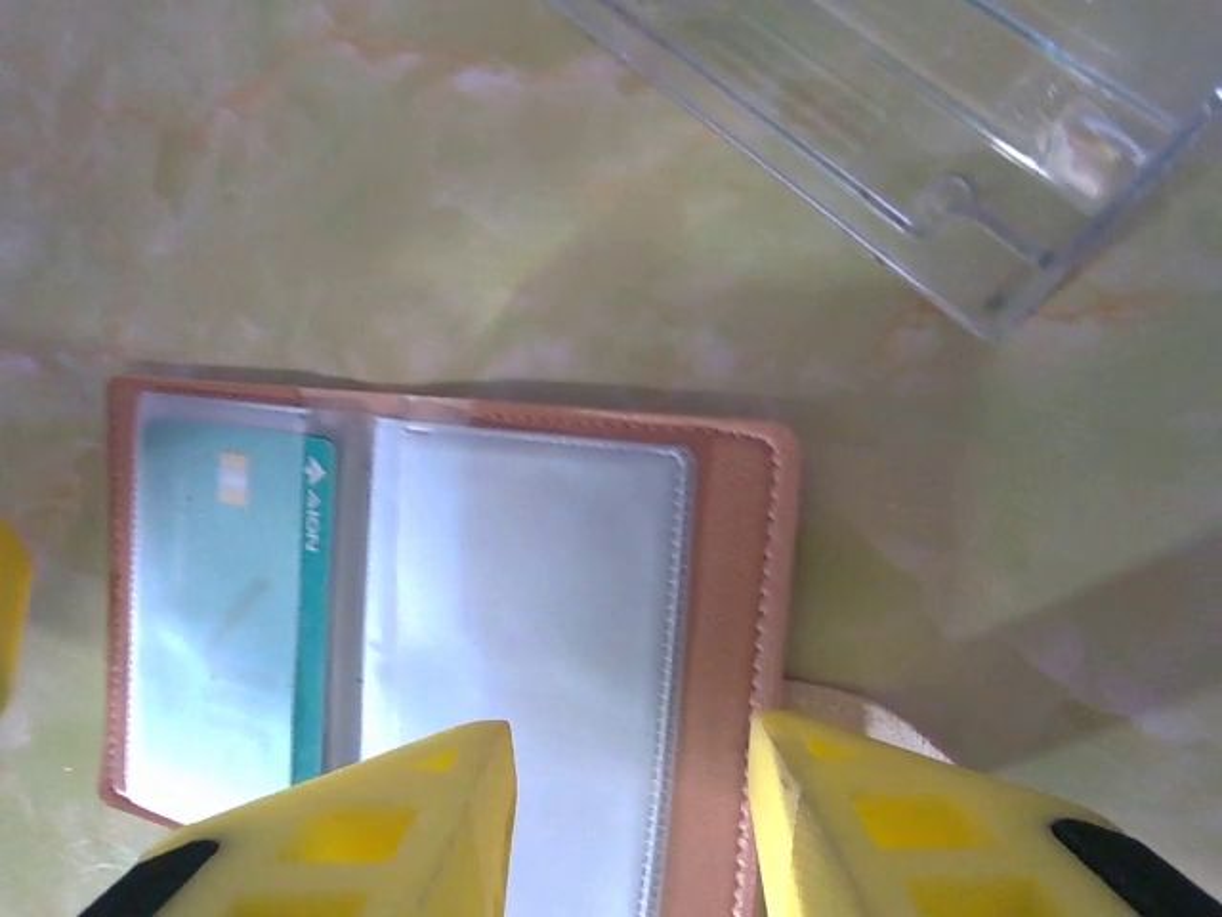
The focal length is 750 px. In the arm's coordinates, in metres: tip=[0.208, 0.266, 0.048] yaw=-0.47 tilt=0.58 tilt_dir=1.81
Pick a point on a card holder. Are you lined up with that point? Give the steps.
Card holder: pixel (516, 612)
Going straight down, the gripper lands at: (715, 670)
Error right in the image ≈ -0.036 m
Error up in the image ≈ 0.010 m
Image right, in the arm's axes = (cos(yaw), sin(yaw)) = (cos(-0.47), sin(-0.47)) = (0.892, -0.453)
Image up, in the arm's axes = (-sin(yaw), cos(yaw)) = (0.453, 0.892)
Move = error right × image right + error up × image up = -0.036 × (0.892, -0.453) + 0.010 × (0.453, 0.892) = (-0.028, 0.025) m
New position = tip + move = (0.208, 0.266) + (-0.028, 0.025) = (0.180, 0.291) m
Distance to move = √((-0.028)² + 0.025²) = 0.038 m
Lined up (within 0.02 m)? 0.038 ≥ 0.02, so no
